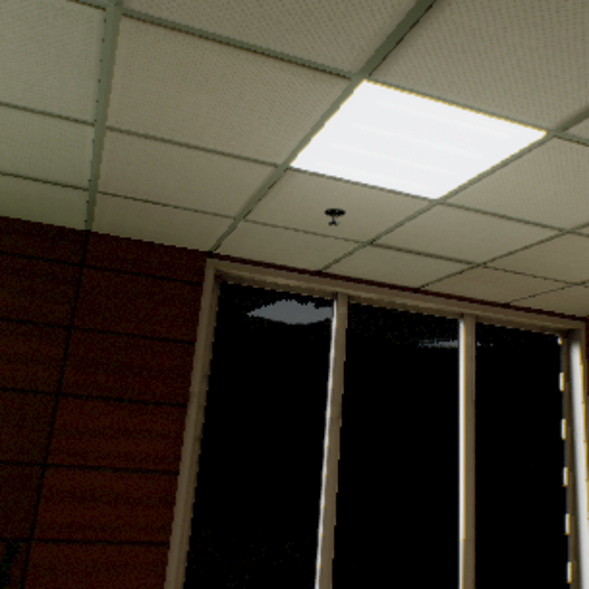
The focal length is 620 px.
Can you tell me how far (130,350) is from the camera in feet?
16.2

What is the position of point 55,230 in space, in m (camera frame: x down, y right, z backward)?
(-0.52, -1.90, -4.91)

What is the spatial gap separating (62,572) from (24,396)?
1.26m

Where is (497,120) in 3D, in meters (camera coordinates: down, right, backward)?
(-0.80, 0.93, -2.77)

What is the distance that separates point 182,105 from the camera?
286 cm

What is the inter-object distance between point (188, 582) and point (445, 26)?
4452 millimetres

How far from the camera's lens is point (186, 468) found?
491cm

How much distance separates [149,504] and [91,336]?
1.35 metres

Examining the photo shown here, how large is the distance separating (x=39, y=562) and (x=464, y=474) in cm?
364

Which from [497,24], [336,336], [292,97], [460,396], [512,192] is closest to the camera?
[497,24]

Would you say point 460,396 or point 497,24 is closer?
point 497,24

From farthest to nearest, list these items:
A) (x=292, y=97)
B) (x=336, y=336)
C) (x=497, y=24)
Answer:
(x=336, y=336) > (x=292, y=97) > (x=497, y=24)

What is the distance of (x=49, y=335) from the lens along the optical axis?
4763 mm

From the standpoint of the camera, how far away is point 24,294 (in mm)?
4751

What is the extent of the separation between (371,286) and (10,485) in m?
3.31

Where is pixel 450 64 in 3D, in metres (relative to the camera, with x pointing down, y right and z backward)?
(-0.91, 0.62, -2.37)

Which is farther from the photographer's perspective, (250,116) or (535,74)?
(250,116)

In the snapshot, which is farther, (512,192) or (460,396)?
(460,396)

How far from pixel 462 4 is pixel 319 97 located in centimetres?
81

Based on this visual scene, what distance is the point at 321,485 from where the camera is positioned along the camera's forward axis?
5.45 metres

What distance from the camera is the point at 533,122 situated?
9.01 ft

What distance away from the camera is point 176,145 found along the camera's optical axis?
10.8ft

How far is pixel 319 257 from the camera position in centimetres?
516
